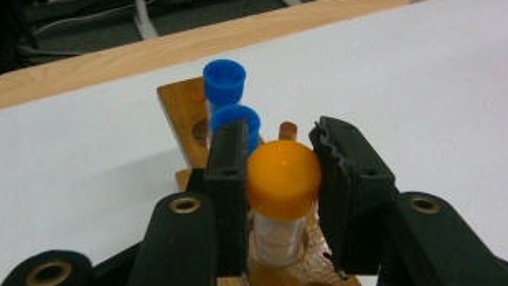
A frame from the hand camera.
(1) Determine the physical width of the blue cap near <223, 71>. Use millimeters.
Solution: Approximately 13 millimetres.
(2) What distance is the orange-capped tube from the camera at, in millimeters?
Solution: Approximately 89 millimetres.
(3) Depth estimate for the blue cap near <223, 71>, please. Use millimeters.
Solution: Approximately 131 millimetres.
